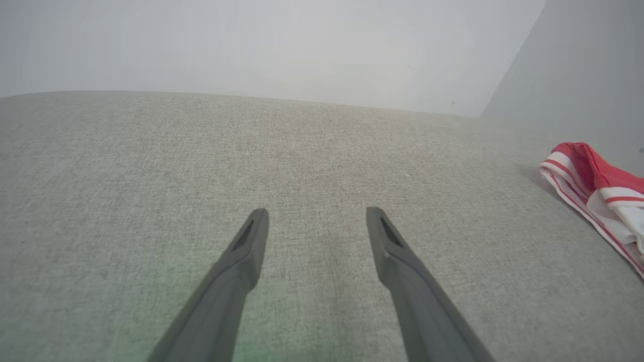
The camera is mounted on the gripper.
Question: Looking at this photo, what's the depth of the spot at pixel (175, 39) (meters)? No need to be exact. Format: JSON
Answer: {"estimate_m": 0.41}

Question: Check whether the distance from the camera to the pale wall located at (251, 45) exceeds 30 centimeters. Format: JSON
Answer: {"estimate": true}

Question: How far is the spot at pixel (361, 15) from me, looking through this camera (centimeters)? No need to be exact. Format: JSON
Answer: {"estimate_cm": 44}

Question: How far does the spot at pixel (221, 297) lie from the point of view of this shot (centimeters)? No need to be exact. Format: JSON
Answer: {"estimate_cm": 7}

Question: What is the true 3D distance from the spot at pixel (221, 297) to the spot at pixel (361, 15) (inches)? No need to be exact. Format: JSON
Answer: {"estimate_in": 20}

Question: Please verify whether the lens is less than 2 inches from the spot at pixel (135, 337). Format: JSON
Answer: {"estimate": false}

